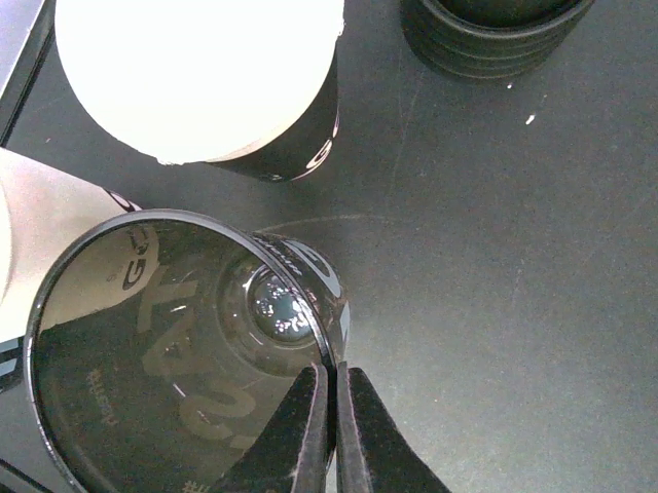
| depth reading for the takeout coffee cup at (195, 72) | 115 mm |
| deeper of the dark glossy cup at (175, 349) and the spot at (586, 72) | The spot at (586, 72) |
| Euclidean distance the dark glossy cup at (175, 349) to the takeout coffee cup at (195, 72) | 99 mm |
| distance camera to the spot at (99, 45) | 118 mm |
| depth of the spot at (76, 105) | 238 mm |
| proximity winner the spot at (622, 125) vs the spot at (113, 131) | The spot at (113, 131) |
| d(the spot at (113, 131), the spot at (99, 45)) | 27 mm |
